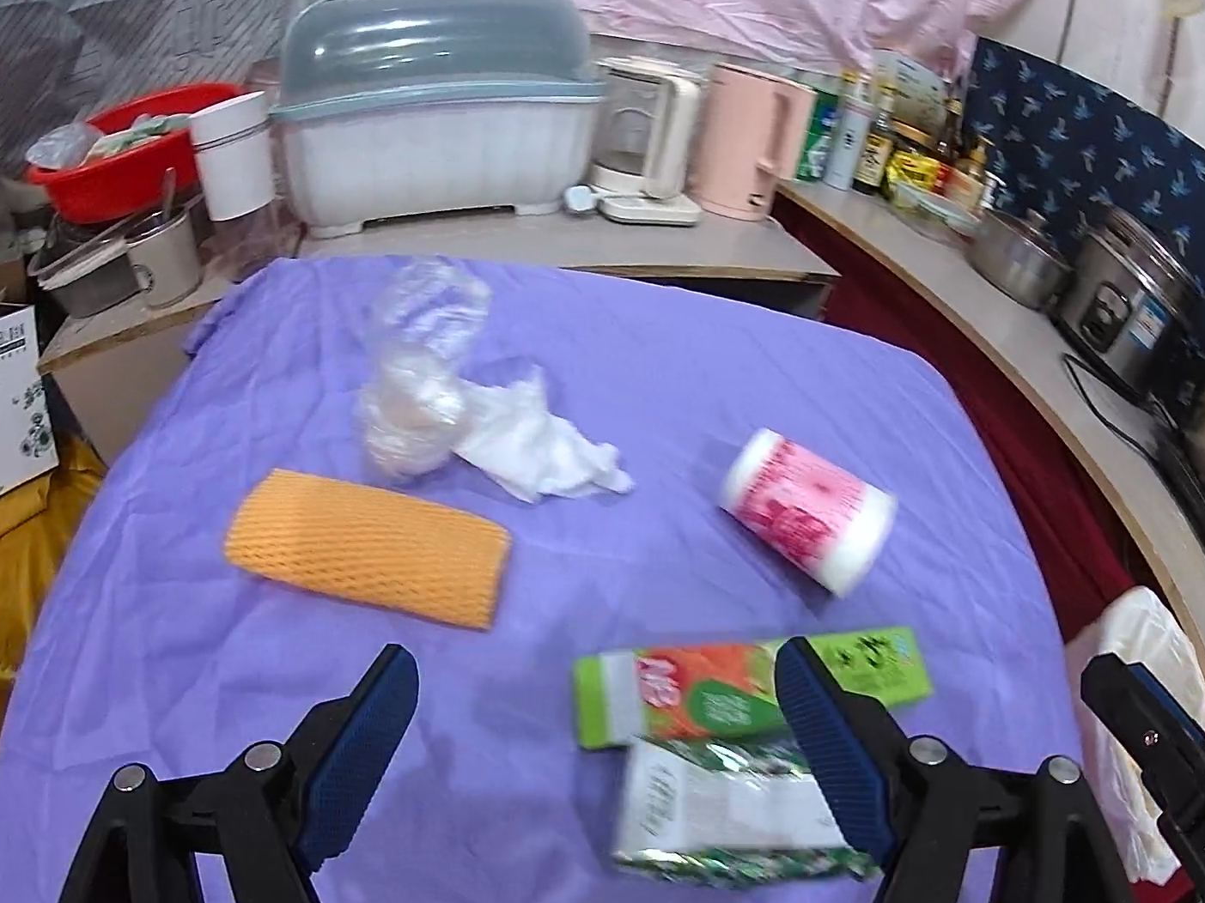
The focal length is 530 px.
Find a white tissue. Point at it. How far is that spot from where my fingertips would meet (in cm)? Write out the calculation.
Where the fingertips would meet: pixel (592, 637), depth ≈ 13.1 cm
White tissue: pixel (540, 445), depth ≈ 26.4 cm
Ahead = object depth - fingertip depth = 26.4 - 13.1 = 13.3 cm
Right of the fingertips ≈ -2.6 cm
Down from the fingertips ≈ -6.2 cm
Distance = sqrt(ahead^2 + right^2 + down^2) = sqrt(13.3^2 + (-2.6)^2 + (-6.2)^2) = 14.9 cm
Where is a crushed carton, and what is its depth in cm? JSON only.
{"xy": [729, 819], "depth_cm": 15.1}
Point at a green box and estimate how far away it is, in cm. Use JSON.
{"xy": [729, 694], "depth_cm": 19.6}
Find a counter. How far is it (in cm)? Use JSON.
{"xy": [557, 244], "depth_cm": 54.9}
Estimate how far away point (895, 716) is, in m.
0.225
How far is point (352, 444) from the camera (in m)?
0.283
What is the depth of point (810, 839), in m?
0.146
